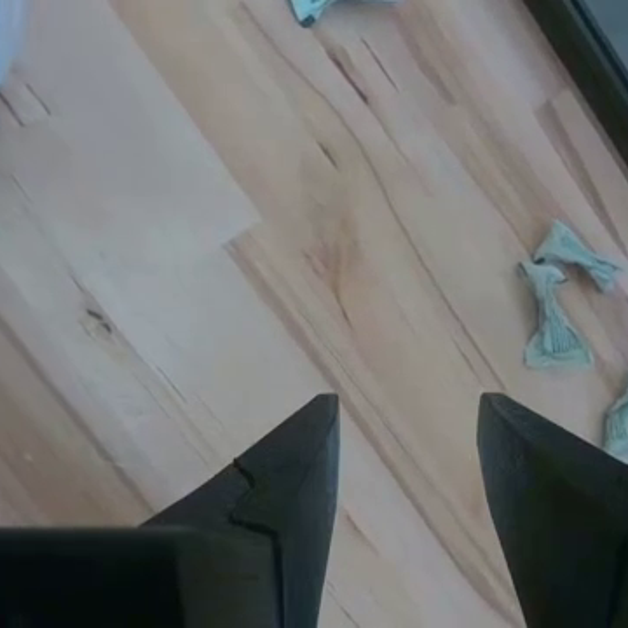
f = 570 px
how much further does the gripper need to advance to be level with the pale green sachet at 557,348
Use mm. 159
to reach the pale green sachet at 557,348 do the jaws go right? yes
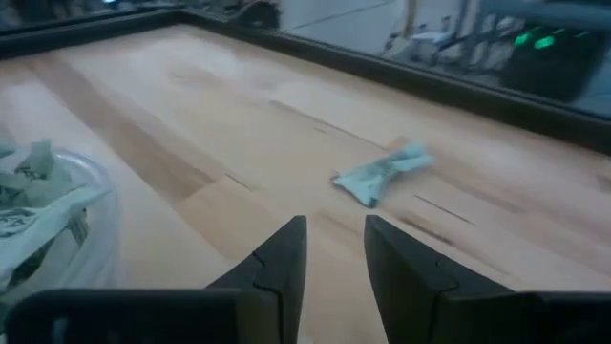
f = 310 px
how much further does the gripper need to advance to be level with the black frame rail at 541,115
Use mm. 133
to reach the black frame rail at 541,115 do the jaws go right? yes
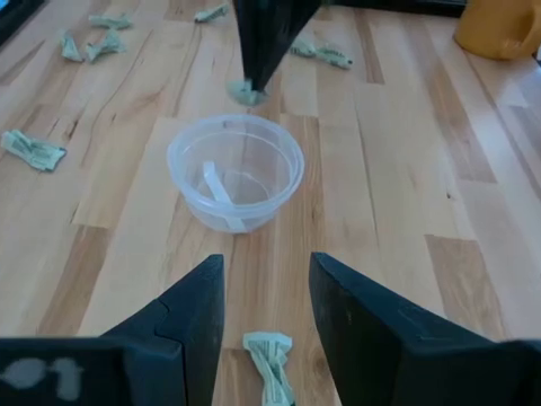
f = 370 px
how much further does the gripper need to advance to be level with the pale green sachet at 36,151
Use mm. 243
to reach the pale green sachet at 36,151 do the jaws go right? no
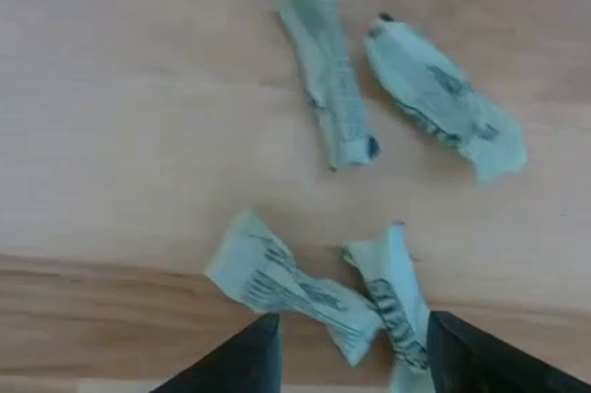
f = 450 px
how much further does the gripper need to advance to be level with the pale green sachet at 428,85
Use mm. 38
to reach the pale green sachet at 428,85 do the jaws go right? yes
